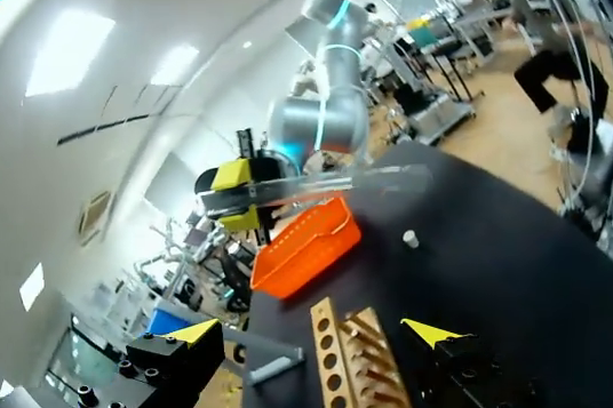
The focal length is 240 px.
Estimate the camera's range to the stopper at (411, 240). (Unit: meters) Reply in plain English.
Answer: From where the picture was taken, the stopper at (411, 240) is about 0.388m away.
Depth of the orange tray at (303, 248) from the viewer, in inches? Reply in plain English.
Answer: Relative to the camera, the orange tray at (303, 248) sits at a depth of 19.9in.
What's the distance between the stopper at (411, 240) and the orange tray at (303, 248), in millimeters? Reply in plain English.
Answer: The real-world distance between the stopper at (411, 240) and the orange tray at (303, 248) is approximately 220mm.
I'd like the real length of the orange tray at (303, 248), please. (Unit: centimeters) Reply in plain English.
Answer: The estimated length of the orange tray at (303, 248) is 31.5cm.
